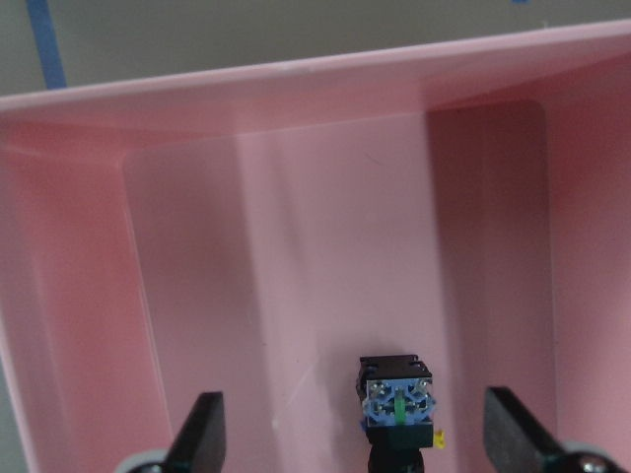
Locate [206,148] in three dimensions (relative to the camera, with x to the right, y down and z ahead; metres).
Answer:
(-0.055, -0.045, 0.228)

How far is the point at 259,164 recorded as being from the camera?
0.23 metres

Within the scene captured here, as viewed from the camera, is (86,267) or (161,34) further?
(161,34)

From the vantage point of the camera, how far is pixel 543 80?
0.19 metres

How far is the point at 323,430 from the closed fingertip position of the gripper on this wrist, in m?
0.10

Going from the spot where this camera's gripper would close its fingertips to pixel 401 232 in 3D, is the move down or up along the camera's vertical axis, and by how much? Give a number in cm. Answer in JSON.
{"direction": "up", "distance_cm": 6.1}

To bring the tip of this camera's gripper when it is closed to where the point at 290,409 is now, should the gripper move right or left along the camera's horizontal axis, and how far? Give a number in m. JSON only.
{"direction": "left", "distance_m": 0.027}

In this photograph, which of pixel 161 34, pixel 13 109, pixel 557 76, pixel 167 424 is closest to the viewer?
pixel 13 109

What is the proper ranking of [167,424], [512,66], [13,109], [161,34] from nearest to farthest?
[13,109] < [512,66] < [161,34] < [167,424]

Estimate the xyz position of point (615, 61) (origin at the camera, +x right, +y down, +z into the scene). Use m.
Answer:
(0.113, -0.067, 0.171)

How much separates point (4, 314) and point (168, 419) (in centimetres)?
13.2

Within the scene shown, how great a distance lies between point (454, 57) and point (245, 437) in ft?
0.70

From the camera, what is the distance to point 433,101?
0.21 metres

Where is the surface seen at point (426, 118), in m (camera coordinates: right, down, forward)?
(0.055, -0.060, 0.230)

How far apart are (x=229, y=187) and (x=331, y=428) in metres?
0.14

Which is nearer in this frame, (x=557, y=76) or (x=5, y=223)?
(x=5, y=223)

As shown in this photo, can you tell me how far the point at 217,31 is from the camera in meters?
0.22

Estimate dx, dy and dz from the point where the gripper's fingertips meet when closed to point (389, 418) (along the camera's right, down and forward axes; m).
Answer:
(0.023, 0.029, 0.061)

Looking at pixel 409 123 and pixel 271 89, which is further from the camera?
pixel 409 123

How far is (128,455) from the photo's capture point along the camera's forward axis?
20.7cm

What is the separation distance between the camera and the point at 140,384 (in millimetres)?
228

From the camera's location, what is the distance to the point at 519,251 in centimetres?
24.1

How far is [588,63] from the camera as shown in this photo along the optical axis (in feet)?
0.55

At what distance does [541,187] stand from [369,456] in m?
0.17

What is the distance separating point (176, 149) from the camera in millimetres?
227

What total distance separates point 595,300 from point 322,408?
149 mm
